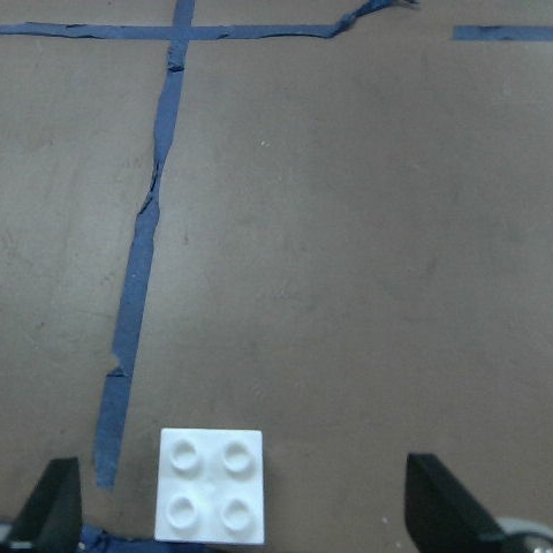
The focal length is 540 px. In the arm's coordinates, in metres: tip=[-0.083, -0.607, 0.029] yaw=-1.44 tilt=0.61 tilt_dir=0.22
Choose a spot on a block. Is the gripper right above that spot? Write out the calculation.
Block: pixel (210, 477)
Where the gripper would land: (239, 469)
Error right in the image ≈ -0.008 m
Error up in the image ≈ -0.002 m
Image right, in the arm's axes = (cos(yaw), sin(yaw)) = (cos(-1.44), sin(-1.44)) = (0.130, -0.991)
Image up, in the arm's axes = (-sin(yaw), cos(yaw)) = (0.991, 0.130)
Move = error right × image right + error up × image up = -0.008 × (0.130, -0.991) + (-0.002) × (0.991, 0.130) = (-0.003, 0.008) m
New position = tip + move = (-0.083, -0.607) + (-0.003, 0.008) = (-0.086, -0.599) m
Length of the move = √((-0.003)² + 0.008²) = 0.009 m
Lined up (within 0.02 m)? 0.009 < 0.02, so yes
